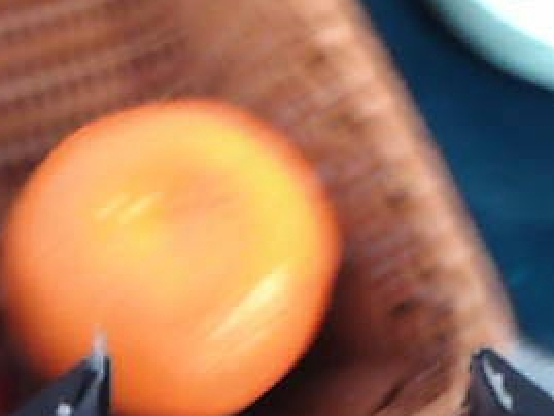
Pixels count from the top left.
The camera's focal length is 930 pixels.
| the point at (x=7, y=274) or the point at (x=503, y=254) farther away | the point at (x=503, y=254) |
| the point at (x=281, y=176) or the point at (x=499, y=223) farther away | the point at (x=499, y=223) |
| the point at (x=27, y=99) or the point at (x=404, y=141) farther away | the point at (x=27, y=99) |
| the point at (x=295, y=118) z distance from camera | 24.8 cm |
| distance between the point at (x=295, y=118) and the point at (x=503, y=254) | 8.3 cm |
